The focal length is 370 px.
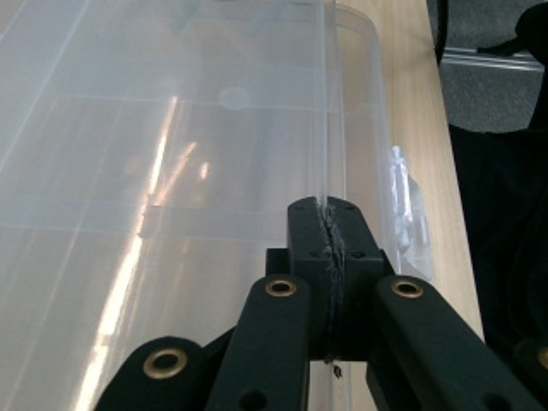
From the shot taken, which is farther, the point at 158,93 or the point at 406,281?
the point at 158,93

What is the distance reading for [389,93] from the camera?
0.374m

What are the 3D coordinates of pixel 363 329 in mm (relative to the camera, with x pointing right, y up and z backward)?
(20, -27, -81)

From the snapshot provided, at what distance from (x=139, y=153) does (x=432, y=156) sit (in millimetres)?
248

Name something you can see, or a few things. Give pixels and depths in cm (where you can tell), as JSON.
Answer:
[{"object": "clear latch", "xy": [401, 201]}, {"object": "wooden bench", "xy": [428, 103], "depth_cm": 36.6}, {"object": "clear plastic box", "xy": [96, 172]}]

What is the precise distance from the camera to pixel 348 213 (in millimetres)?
108

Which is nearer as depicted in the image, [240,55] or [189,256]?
[189,256]

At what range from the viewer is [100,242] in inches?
9.39

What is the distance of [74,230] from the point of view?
0.241 meters

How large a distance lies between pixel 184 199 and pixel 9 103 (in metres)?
0.154

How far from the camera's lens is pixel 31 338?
0.214 metres

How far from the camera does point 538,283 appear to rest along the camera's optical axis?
0.330m

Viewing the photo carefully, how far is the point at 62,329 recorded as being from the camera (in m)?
0.217

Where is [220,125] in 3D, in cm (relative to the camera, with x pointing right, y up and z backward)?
(-4.0, 5.9, -27.8)

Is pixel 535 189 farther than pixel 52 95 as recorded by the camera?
Yes

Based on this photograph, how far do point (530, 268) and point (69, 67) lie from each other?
1.428 feet

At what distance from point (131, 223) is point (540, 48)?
437 millimetres

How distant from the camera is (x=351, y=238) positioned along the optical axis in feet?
0.291
